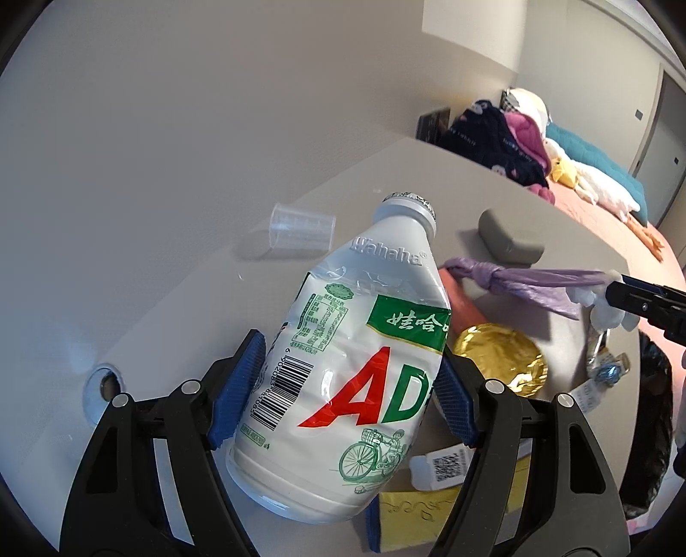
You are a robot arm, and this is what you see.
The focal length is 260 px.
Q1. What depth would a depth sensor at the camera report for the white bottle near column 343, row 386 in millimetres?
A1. In this image, the depth of the white bottle near column 343, row 386 is roughly 77mm.

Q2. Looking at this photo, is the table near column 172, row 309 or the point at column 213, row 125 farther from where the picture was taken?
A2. Of the table near column 172, row 309 and the point at column 213, row 125, the one farther from the camera is the table near column 172, row 309.

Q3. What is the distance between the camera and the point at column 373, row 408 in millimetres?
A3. The point at column 373, row 408 has a depth from the camera of 74mm.

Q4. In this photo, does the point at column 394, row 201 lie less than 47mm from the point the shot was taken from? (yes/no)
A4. no

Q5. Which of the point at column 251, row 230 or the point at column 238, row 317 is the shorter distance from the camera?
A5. From the camera's viewpoint, the closer of the point at column 251, row 230 and the point at column 238, row 317 is the point at column 238, row 317.

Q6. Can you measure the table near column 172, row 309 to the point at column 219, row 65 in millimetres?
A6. Straight-line distance, the table near column 172, row 309 to the point at column 219, row 65: 212mm.

